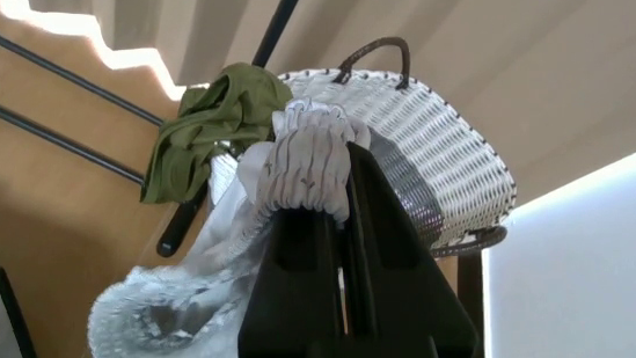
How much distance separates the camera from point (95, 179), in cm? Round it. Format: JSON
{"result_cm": 73}
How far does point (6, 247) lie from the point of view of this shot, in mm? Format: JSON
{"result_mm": 627}
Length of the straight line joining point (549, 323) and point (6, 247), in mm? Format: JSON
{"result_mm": 1097}
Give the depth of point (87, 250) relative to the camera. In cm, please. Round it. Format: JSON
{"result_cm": 68}
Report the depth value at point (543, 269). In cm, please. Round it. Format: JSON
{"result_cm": 90}
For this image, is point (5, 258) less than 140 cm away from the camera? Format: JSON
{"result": true}
